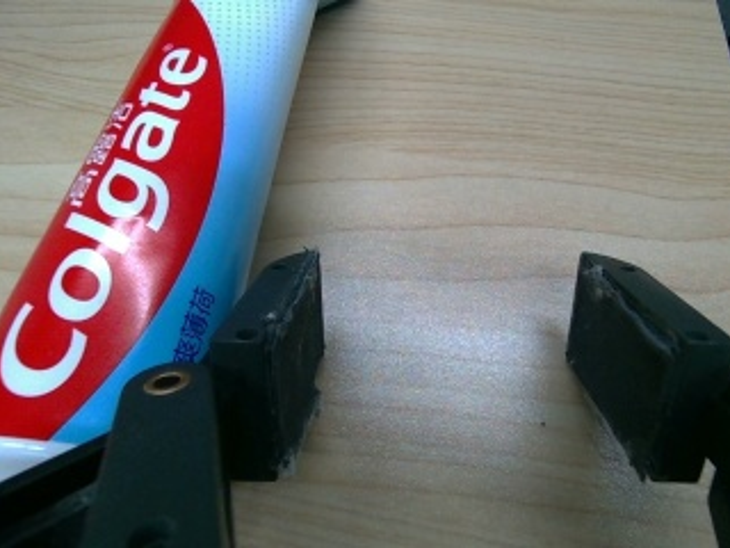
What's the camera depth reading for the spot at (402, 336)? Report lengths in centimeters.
~11.0 cm
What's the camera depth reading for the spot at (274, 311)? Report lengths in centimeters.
~7.3 cm
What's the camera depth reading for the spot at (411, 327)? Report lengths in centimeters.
~11.1 cm
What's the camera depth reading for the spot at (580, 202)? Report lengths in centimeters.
~12.5 cm
